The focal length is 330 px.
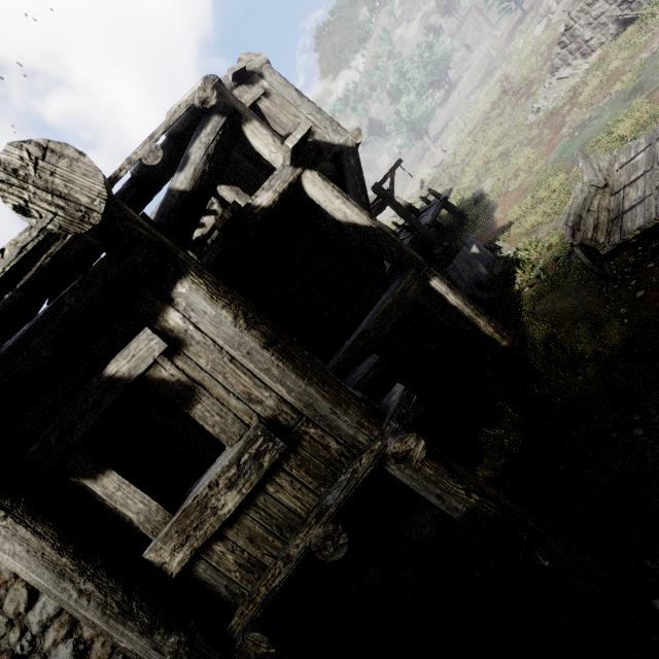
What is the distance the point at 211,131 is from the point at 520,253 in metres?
8.02

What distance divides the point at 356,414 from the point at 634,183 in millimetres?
6264

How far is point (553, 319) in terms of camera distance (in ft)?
20.3

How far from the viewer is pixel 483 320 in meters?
5.76

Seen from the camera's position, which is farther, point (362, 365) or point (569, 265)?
point (569, 265)

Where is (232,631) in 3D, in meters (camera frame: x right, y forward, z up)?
(-0.80, 2.69, -2.47)

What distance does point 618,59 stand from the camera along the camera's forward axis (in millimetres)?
11828

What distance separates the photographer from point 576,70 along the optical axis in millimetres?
14969

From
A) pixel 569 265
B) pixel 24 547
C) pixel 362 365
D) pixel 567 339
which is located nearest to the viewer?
pixel 24 547

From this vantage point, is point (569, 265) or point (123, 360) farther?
point (569, 265)

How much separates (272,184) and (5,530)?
16.2ft

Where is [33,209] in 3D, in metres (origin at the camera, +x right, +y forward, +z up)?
(-1.81, 2.01, 0.73)

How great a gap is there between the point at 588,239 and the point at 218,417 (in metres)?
5.87

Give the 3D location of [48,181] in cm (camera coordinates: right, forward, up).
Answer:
(-171, 201, 90)

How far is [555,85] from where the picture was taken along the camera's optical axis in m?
15.8

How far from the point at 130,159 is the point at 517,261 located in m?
8.93

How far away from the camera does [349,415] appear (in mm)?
2912

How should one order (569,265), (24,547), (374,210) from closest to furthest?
1. (24,547)
2. (569,265)
3. (374,210)

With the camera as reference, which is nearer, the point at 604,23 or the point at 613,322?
the point at 613,322

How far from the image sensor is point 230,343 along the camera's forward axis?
280 cm

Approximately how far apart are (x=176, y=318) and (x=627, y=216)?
652 centimetres

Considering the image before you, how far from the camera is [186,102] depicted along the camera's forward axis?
187 inches

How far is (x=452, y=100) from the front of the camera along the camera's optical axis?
245 ft
